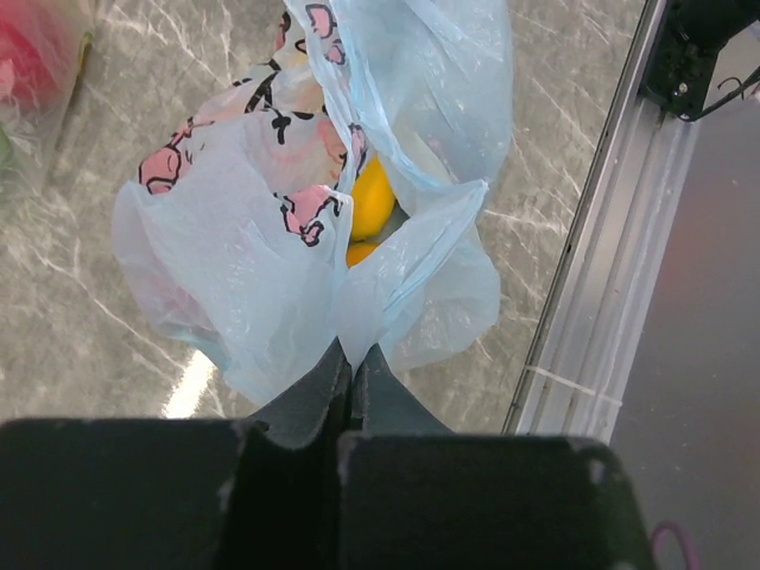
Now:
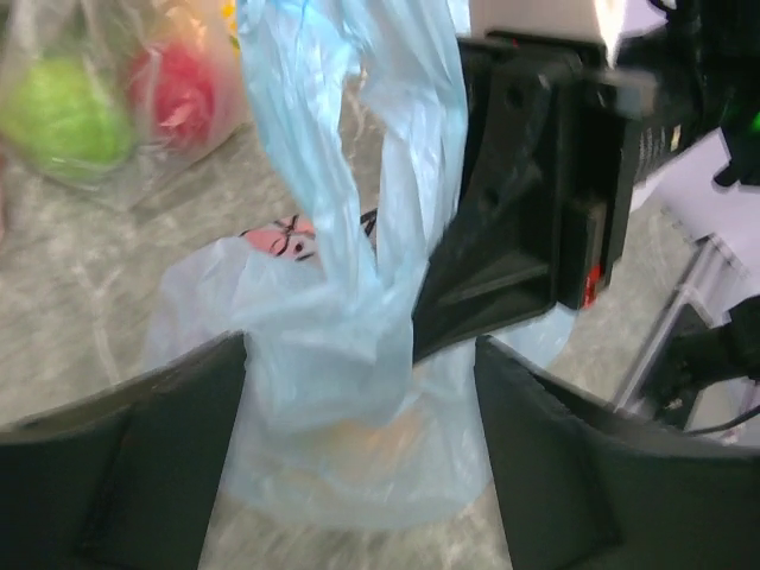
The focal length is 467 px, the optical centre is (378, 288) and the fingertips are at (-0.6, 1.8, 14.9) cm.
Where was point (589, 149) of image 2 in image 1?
out of view
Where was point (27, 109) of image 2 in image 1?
out of view
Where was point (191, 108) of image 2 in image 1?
[10, 64]
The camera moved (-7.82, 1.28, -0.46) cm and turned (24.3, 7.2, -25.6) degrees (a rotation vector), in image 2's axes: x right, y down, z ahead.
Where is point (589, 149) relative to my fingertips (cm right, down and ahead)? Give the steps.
In image 1: out of view, so can't triangulate
Estimated depth ≈ 15.8 cm
Right of the camera = (x − centre x) × depth ÷ focal length = (589 − 378) × 15.8 ÷ 467 = 7.1 cm
Down from the camera = (y − centre y) × depth ÷ focal length = (149 − 288) × 15.8 ÷ 467 = -4.7 cm
Offset = (right, down, depth) − fingertips = (7.1, -4.7, 15.8) − (-0.6, 1.8, 14.9) = (7.7, -6.5, 0.9) cm
Would closing now pinch that exact spot? no
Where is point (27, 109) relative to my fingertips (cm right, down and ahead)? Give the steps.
In image 1: out of view, so can't triangulate
Estimated depth ≈ 27.1 cm
Right of the camera ≈ -20.7 cm
Down from the camera ≈ -10.5 cm
Offset = (right, down, depth) − fingertips = (-20.7, -10.5, 27.1) − (-0.6, 1.8, 14.9) = (-20.1, -12.3, 12.2) cm
Would closing now pinch that exact spot? no
